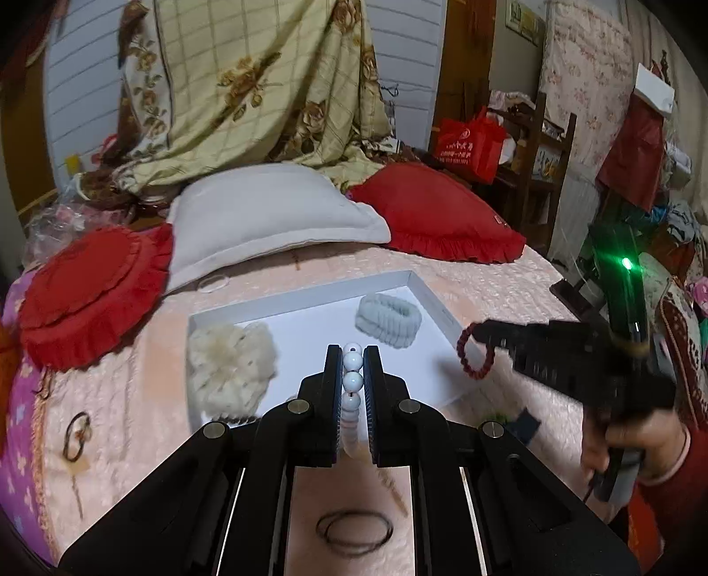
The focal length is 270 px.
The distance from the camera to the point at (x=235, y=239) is 0.40 m.
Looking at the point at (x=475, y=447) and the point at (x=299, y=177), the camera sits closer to the point at (x=475, y=447).
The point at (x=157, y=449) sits 0.21 m from the camera.
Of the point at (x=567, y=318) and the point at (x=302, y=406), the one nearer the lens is the point at (x=302, y=406).
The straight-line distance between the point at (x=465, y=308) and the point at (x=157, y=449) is 0.47 m.
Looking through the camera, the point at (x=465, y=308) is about 0.41 m away.
